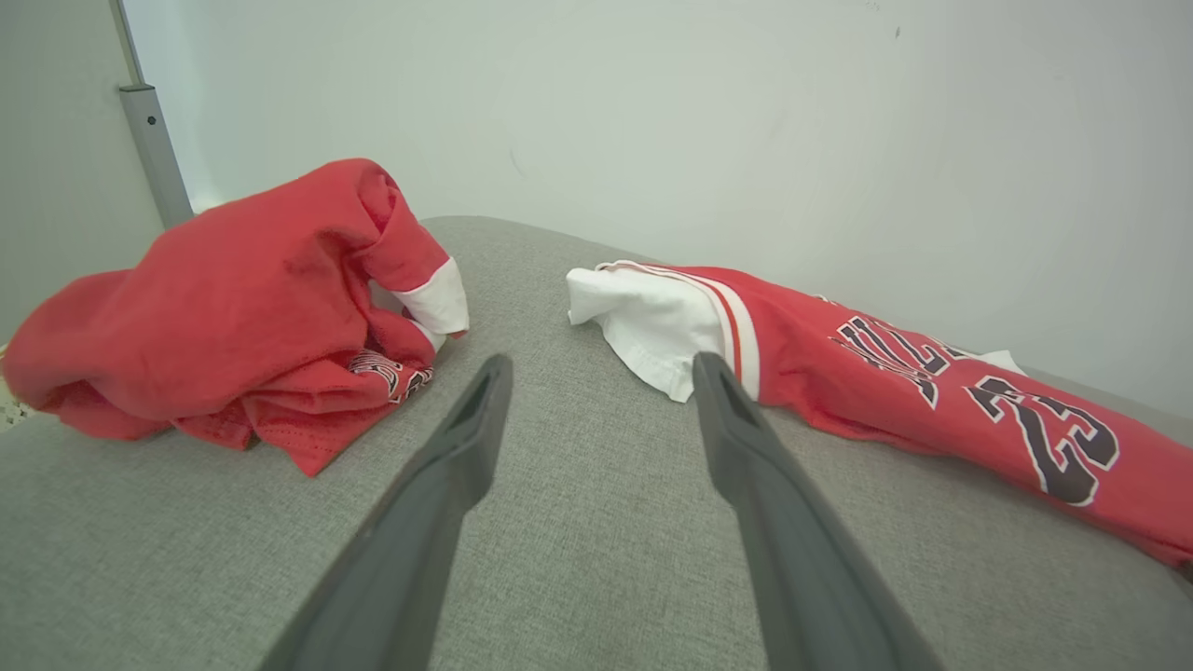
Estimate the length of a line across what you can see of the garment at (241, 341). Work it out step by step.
Physical size ≈ 11.5 cm
Endpoints: (179, 226), (313, 474)
Size in pixels = √((313 − 179)² + (474 − 226)²) = 282 px
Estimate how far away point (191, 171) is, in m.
0.757
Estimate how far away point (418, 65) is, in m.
0.582
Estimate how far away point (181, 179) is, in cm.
70.0
